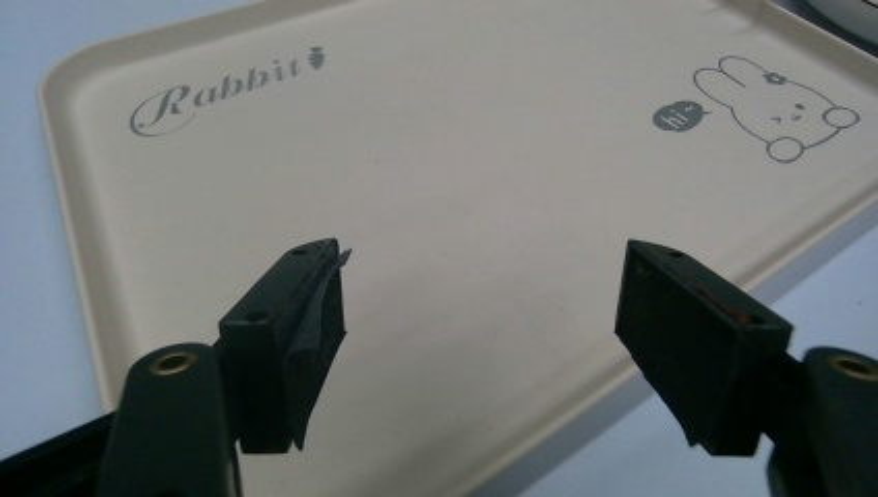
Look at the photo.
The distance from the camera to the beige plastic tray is 20.4 cm.
